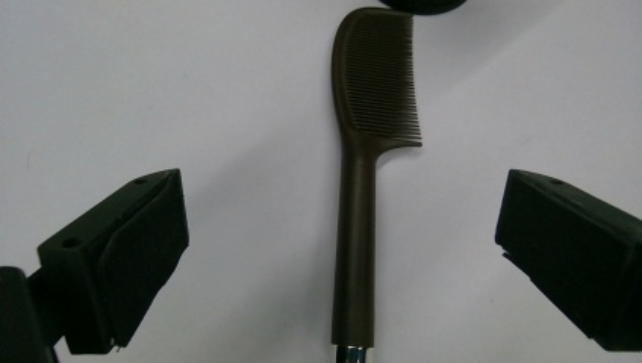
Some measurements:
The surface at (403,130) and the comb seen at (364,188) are 45 millimeters apart.
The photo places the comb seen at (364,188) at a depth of 167 millimeters.
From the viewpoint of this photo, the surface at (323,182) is 183 millimeters away.
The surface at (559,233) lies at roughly 74 millimeters from the camera.
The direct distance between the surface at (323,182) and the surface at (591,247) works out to 129 millimeters.
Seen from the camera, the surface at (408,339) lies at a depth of 156 millimeters.
